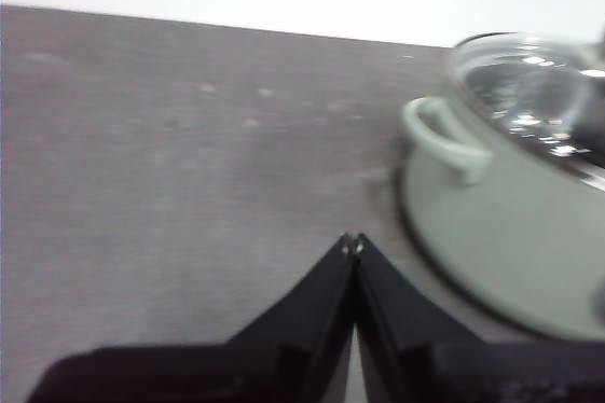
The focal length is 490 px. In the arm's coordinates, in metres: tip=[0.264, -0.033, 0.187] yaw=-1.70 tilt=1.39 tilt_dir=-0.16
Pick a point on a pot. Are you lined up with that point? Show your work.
Pot: pixel (547, 172)
Where the gripper would land if lowered vertically: below the image
Error right in the image ≈ 0.123 m
Error up in the image ≈ 0.139 m
Image right, in the arm's axes = (cos(yaw), sin(yaw)) = (cos(-1.70), sin(-1.70)) = (-0.129, -0.992)
Image up, in the arm's axes = (-sin(yaw), cos(yaw)) = (0.992, -0.129)
Move = error right · image right + error up · image up = 0.123 · (-0.129, -0.992) + 0.139 · (0.992, -0.129) = (0.122, -0.140) m
Target = tip + move = (0.264, -0.033) + (0.122, -0.140) = (0.386, -0.173) m
Distance to move = √(0.122² + (-0.140)²) = 0.186 m
Lined up (within 0.02 m)? 0.186 ≥ 0.02, so no
